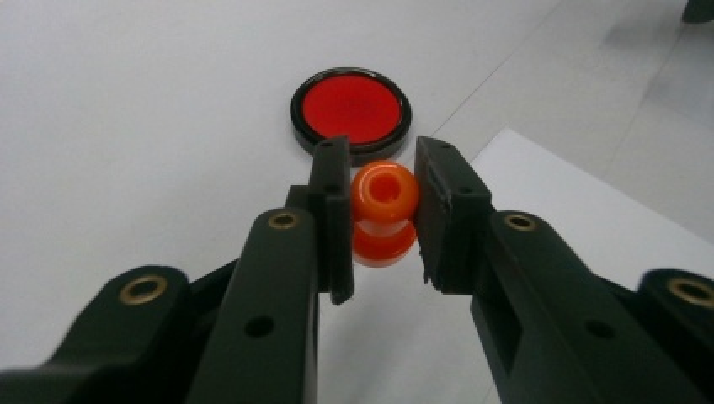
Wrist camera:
red disc (x, y)	351,108
depth reading for the point at 66,276	15.5 cm
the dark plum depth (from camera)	not in this picture
measured depth of the point at 76,244	16.3 cm
